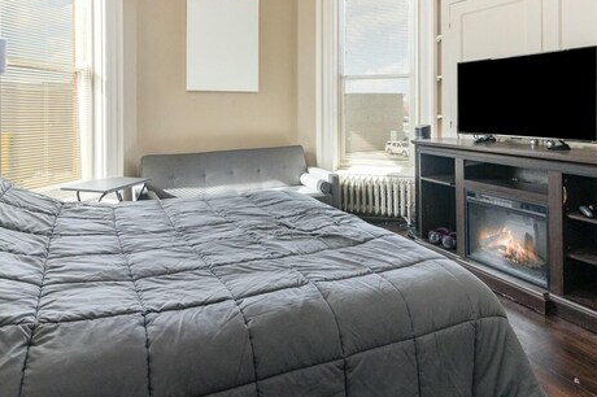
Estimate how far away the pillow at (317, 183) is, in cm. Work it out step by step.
Edges: (300, 177), (331, 189)
Actual size ≈ 30.6 cm
Apparent size = √((331 - 300)² + (189 - 177)²) = 33 px
Focal length ≈ 430 px
Distance from the camera = focal length · actual size / apparent size = 430 · 30.6 / 33 = 398.7 cm
